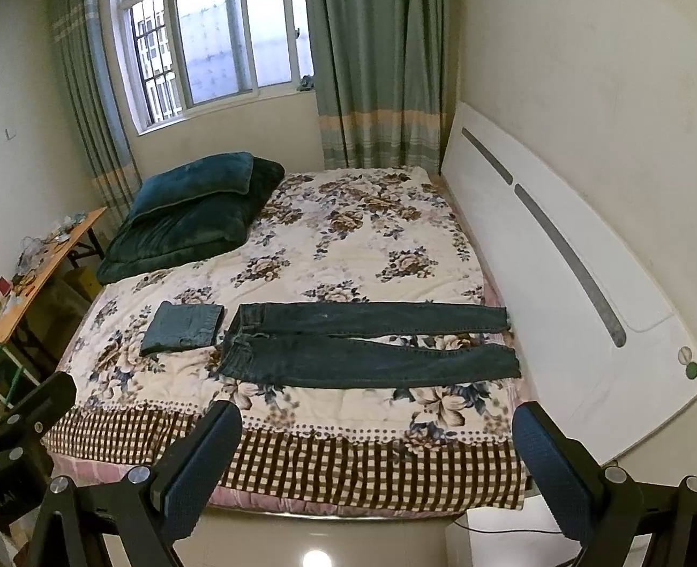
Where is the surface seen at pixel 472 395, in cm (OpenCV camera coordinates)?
(33.7, 30.4, 81.7)

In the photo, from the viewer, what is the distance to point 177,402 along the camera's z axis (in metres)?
0.867

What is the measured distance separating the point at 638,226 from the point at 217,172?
5.513 feet

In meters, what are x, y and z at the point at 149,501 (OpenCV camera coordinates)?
(-0.056, 0.057, 0.062)

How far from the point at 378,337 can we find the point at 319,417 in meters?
0.315

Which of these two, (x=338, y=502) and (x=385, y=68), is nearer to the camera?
(x=338, y=502)

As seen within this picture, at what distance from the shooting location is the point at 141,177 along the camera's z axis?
2.192 metres

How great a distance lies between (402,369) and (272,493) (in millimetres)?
489

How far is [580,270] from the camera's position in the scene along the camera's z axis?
0.686 metres

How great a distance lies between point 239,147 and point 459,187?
4.878ft

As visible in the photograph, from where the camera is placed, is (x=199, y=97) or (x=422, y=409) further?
(x=199, y=97)

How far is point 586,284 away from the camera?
25.78 inches

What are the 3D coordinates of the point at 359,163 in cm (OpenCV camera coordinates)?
(6.0, -80.8, 211.6)

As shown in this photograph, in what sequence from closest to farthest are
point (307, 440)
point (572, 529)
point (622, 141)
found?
1. point (572, 529)
2. point (622, 141)
3. point (307, 440)

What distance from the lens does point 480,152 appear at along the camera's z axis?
139.6cm

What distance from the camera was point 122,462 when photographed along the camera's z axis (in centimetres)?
71.0

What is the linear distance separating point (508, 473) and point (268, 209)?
1.579 m

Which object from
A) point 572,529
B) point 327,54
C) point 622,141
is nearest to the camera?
point 572,529

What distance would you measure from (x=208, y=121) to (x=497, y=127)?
183.4cm

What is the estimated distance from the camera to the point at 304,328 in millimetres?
1049

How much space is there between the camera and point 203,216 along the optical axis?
140.9cm

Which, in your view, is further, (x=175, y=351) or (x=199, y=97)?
(x=199, y=97)

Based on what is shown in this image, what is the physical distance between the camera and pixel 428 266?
124.0cm
